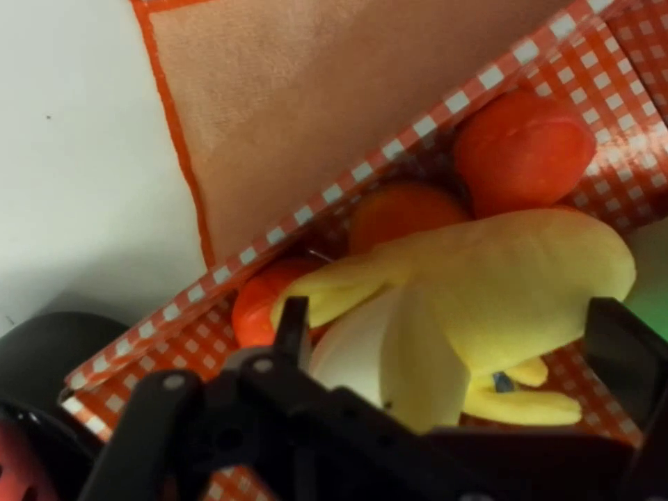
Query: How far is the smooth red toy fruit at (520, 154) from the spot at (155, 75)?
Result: 162 millimeters.
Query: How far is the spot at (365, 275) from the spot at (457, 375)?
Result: 48 millimeters.
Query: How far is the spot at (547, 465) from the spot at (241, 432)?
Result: 64 millimeters.
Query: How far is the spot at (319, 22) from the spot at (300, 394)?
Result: 175 millimeters.
